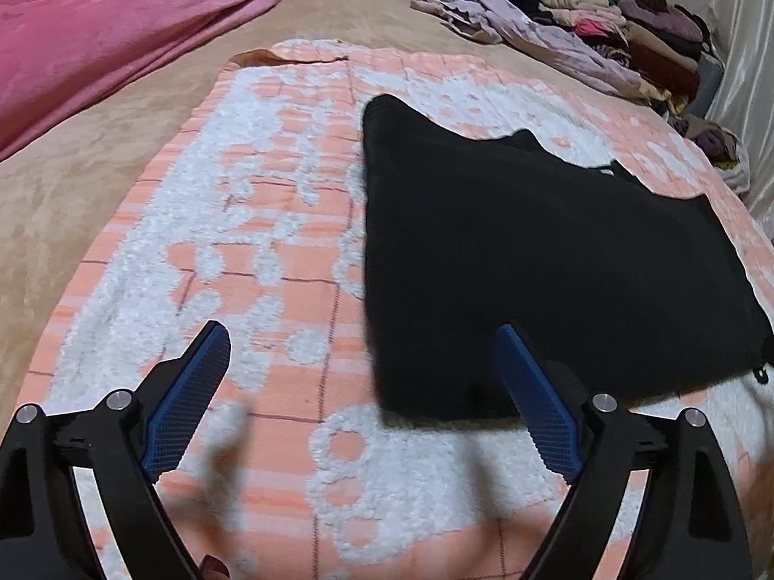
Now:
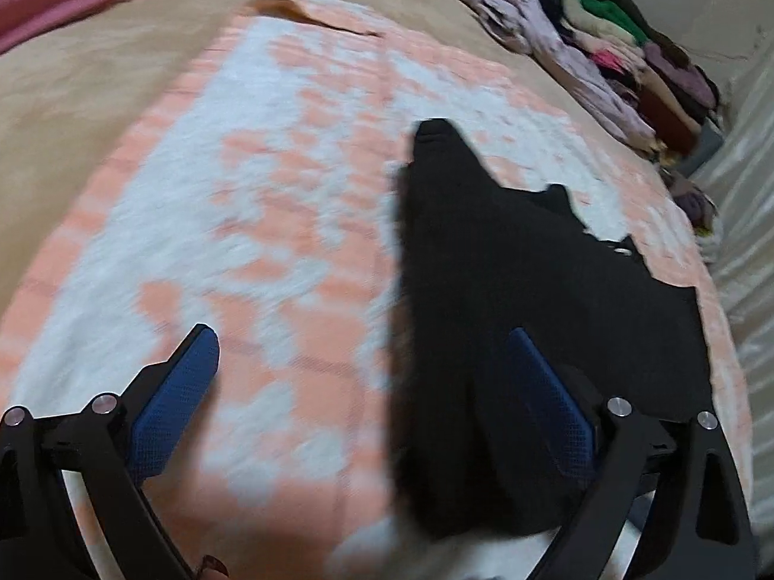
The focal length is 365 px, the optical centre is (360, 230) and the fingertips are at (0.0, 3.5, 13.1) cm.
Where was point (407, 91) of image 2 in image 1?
[373, 93]
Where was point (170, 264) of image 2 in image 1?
[187, 232]
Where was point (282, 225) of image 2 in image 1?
[269, 196]
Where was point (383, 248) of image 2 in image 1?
[352, 198]
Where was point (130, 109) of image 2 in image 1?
[150, 149]
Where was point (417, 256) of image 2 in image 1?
[378, 201]
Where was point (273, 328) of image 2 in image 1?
[265, 260]
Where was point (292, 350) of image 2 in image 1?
[280, 272]
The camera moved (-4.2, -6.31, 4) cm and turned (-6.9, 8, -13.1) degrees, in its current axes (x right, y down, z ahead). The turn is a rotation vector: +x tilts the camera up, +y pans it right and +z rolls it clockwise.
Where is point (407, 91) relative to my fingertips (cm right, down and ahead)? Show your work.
Match in image 1: (373, 93)
Lens distortion: small
Corrected for the turn = (373, 93) rotated by (6.9, -8, 13.1) degrees = (359, 42)
Disparity in y = 42 - 91 = -49 px
Pixels from centre = 42 - 230 = -188 px
Depth = (focal length * move down - pixels from centre * move ahead) / disparity = (365 * (-6.31) - (-188) * 4) / (-49) = (-2303.15 - (-752)) / (-49) = -1551.15 / (-49) = 31.7 cm
Right of the camera ~ 4.4 cm
Down from the camera ~ -12.8 cm
Offset = (right, down, depth) - fingertips = (4.4, -12.8, 31.7) - (0.0, 3.5, 13.1) = (4.4, -16.3, 18.6) cm
If I closed now, would that point be between the fingertips? no
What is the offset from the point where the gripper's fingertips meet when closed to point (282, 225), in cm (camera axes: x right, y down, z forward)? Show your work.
Match in image 1: (269, 196)
Lens distortion: small
Corrected for the turn = (269, 196) rotated by (6.9, -8, 13.1) degrees = (226, 121)
Disparity in y = 121 - 225 = -104 px
Pixels from centre = 121 - 230 = -109 px
Depth = (focal length * move down - pixels from centre * move ahead) / disparity = (365 * (-6.31) - (-109) * 4) / (-104) = (-2303.15 - (-436)) / (-104) = -1867.15 / (-104) = 18.0 cm
Right of the camera = (x - centre x) * depth / focal length = (282 - 360) * 18.0 / 365 = -3.8 cm
Down from the camera = (y - centre y) * depth / focal length = (225 - 230) * 18.0 / 365 = -0.2 cm
Offset = (right, down, depth) - fingertips = (-3.8, -0.2, 18.0) - (0.0, 3.5, 13.1) = (-3.8, -3.7, 4.9) cm
If I closed now, would that point be between the fingertips? no
